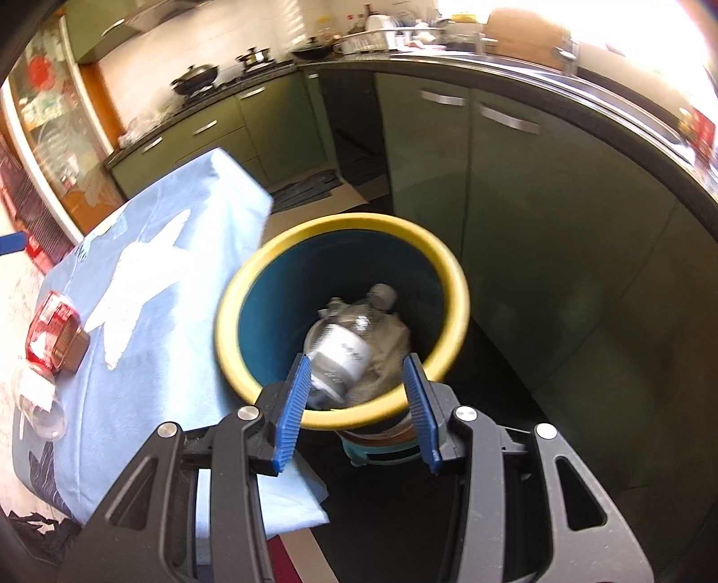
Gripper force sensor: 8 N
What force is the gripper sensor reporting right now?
The gripper force sensor reads 8 N.
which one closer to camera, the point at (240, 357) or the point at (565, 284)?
point at (240, 357)
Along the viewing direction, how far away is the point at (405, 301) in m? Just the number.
0.343
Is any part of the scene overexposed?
Yes, the top right corner is washed out by very bright light.
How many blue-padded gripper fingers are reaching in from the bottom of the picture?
Two
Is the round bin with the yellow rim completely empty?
No, it isn't
